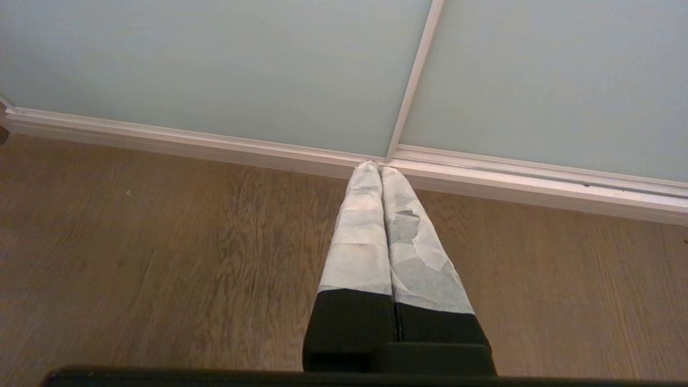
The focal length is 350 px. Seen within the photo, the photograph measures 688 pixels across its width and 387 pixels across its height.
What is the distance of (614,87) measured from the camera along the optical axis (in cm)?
52.2

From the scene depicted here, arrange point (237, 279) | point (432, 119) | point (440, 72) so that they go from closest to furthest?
point (440, 72)
point (432, 119)
point (237, 279)

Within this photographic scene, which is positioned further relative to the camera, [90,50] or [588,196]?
[588,196]

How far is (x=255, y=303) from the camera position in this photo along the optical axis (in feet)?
2.282

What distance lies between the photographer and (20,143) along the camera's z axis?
0.812 m

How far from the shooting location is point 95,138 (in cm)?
80.8

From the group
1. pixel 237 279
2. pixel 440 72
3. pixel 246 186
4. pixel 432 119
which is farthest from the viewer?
pixel 246 186

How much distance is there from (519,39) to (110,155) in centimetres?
87.8

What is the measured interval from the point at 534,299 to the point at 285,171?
62.9cm

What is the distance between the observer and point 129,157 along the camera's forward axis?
0.817 meters

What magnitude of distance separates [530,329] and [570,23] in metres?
0.587

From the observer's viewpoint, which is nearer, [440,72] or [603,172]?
[440,72]

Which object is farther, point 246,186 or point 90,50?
point 246,186

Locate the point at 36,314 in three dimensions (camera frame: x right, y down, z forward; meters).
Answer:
(-0.597, 0.227, 0.657)

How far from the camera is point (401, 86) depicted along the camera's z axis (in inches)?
22.03

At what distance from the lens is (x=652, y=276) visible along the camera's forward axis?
2.612 feet

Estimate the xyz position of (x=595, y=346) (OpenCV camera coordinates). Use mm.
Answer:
(525, 317, 721)

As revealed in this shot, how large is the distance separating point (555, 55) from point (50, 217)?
100.0 centimetres

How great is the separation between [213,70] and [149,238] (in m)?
0.394

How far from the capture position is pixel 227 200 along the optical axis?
0.787 meters

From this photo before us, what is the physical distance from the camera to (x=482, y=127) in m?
0.624

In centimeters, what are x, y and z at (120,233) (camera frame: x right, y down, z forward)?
(-48.6, 7.9, 73.7)

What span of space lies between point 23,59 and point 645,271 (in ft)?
4.444
